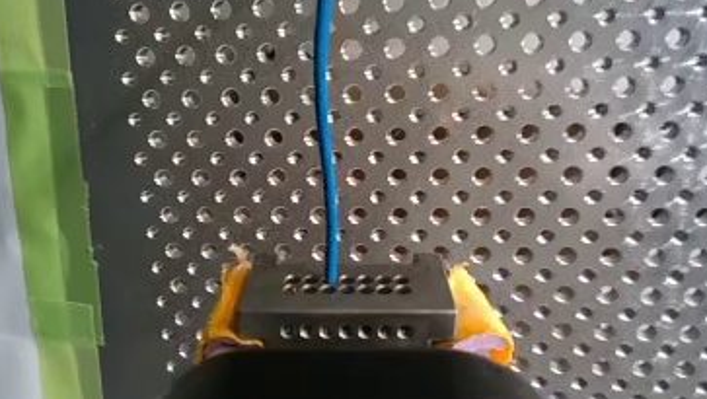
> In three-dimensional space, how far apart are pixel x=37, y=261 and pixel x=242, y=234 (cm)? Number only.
12.0
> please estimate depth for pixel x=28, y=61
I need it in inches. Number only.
11.4
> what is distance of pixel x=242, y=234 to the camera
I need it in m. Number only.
0.304
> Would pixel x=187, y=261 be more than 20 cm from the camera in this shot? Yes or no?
yes
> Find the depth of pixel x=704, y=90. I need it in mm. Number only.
261
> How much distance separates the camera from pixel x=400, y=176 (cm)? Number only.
29.1
